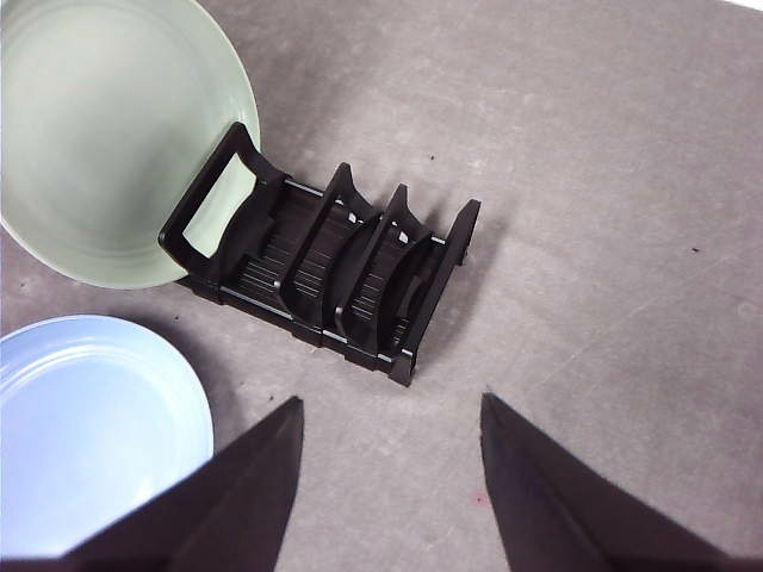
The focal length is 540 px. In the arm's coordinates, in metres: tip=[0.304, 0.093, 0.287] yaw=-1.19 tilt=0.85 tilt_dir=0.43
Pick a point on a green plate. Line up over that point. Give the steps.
Green plate: pixel (107, 131)
Where the gripper would land: (408, 512)
Gap right in the picture ≈ -0.190 m
Gap up in the picture ≈ 0.215 m
Picture right, in the arm's axes = (cos(yaw), sin(yaw)) = (cos(-1.19), sin(-1.19)) = (0.372, -0.928)
Picture up, in the arm's axes = (-sin(yaw), cos(yaw)) = (0.928, 0.372)
Move = gap right * picture right + gap up * picture up = -0.190 * (0.372, -0.928) + 0.215 * (0.928, 0.372) = (0.129, 0.256) m
New position = tip + move = (0.304, 0.093) + (0.129, 0.256) = (0.433, 0.349) m
Distance to move = sqrt(0.129^2 + 0.256^2) = 0.287 m
Lined up already (within 0.02 m)? 0.287 >= 0.02, so no
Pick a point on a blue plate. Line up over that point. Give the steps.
Blue plate: pixel (82, 417)
Where the gripper would land: (408, 512)
Gap right in the picture ≈ -0.225 m
Gap up in the picture ≈ 0.059 m
Picture right, in the arm's axes = (cos(yaw), sin(yaw)) = (cos(-1.19), sin(-1.19)) = (0.372, -0.928)
Picture up, in the arm's axes = (-sin(yaw), cos(yaw)) = (0.928, 0.372)
Move = gap right * picture right + gap up * picture up = -0.225 * (0.372, -0.928) + 0.059 * (0.928, 0.372) = (-0.029, 0.231) m
New position = tip + move = (0.304, 0.093) + (-0.029, 0.231) = (0.275, 0.324) m
Distance to move = sqrt((-0.029)^2 + 0.231^2) = 0.233 m
Lined up already (within 0.02 m)? 0.233 >= 0.02, so no
